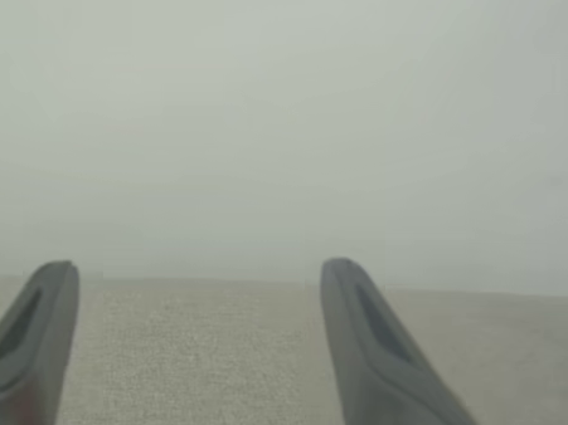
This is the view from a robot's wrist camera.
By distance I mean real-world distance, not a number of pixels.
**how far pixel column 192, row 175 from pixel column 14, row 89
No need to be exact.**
approx. 19 cm

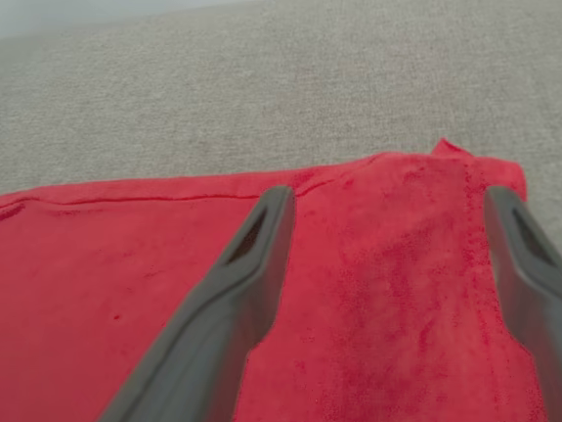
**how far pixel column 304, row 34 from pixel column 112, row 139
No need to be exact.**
approx. 12 cm

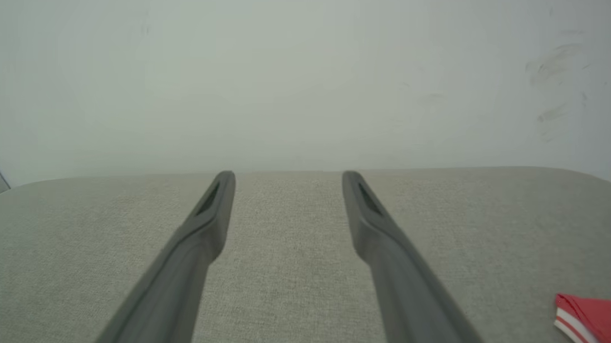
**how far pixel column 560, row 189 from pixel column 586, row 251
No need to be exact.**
approx. 12 cm

